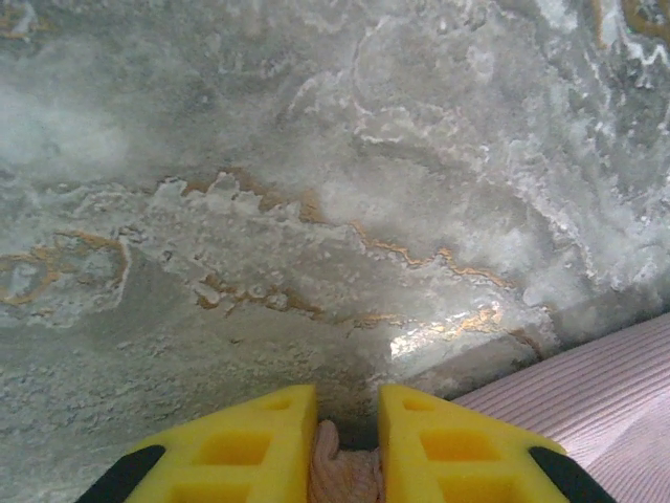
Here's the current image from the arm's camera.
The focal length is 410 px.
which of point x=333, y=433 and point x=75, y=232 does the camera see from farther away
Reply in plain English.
Point x=333, y=433 is further away.
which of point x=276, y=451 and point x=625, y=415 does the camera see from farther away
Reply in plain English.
Point x=625, y=415 is further away.
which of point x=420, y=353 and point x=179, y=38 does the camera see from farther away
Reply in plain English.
Point x=420, y=353 is further away.
